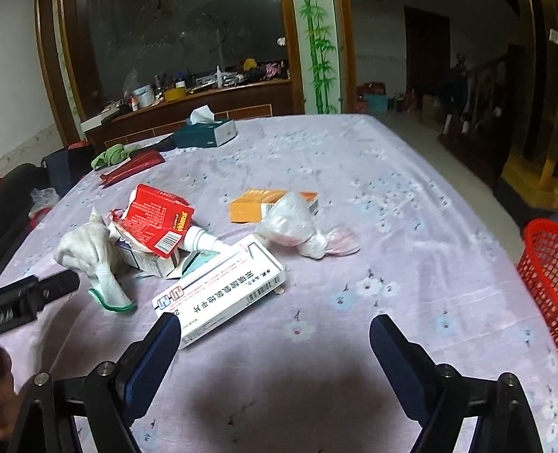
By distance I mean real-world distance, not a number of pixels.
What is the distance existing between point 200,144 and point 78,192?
366 mm

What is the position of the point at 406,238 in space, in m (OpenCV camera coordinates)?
(0.147, 0.012, 0.270)

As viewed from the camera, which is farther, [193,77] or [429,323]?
[193,77]

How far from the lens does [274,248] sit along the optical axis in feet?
0.926

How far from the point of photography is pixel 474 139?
2.189 metres

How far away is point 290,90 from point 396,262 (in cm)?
106.7

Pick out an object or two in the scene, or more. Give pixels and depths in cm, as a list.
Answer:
- long white medicine box (221,287): 20.0 cm
- lilac flowered cloth (384,207): 32.2 cm
- green cuff (112,306): 20.5 cm
- teal tissue box (205,133): 57.4 cm
- crumpled plastic bag (301,232): 23.4 cm
- orange box (257,207): 30.9 cm

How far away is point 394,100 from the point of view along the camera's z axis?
12.259 ft

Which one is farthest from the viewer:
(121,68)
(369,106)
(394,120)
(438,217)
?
(369,106)

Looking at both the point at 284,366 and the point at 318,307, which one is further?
the point at 318,307

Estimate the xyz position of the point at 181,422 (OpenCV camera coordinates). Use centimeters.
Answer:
(-7.2, 14.2, 13.7)

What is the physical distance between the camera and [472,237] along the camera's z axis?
24.6 cm

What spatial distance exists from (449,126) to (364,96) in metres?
1.594

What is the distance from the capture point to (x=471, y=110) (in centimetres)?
221.1

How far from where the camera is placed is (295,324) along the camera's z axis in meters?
0.203

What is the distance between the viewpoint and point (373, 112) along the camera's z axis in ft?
12.043

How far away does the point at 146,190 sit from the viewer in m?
0.263

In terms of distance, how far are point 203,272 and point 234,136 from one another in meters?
0.509
